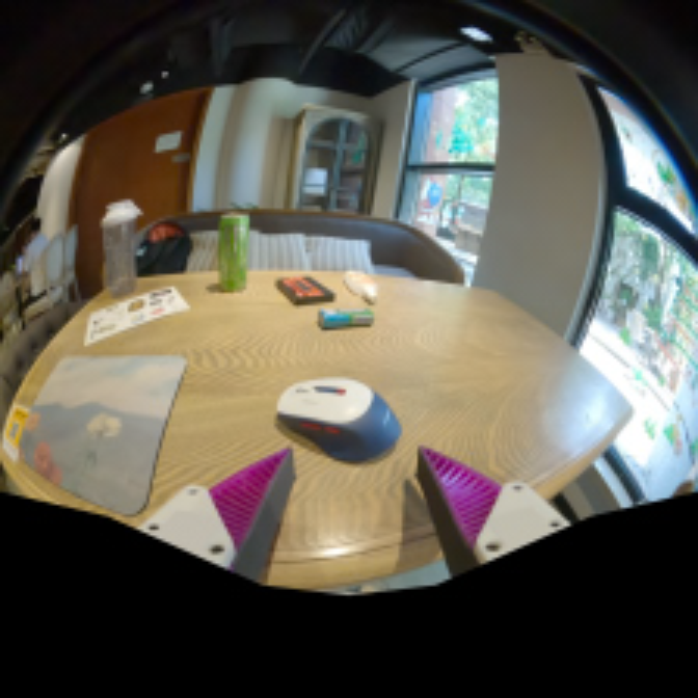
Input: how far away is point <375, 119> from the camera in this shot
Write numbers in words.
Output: Two hundred five centimetres
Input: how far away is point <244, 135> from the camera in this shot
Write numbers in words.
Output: One hundred ninety-seven centimetres
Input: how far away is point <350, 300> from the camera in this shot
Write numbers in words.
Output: Fifty-two centimetres
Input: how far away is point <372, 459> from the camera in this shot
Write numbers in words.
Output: Twenty-one centimetres
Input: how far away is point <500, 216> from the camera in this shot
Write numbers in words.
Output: One hundred seventeen centimetres
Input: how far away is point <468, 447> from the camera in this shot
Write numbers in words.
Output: Twenty-three centimetres
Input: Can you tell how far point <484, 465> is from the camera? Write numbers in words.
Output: Twenty-one centimetres
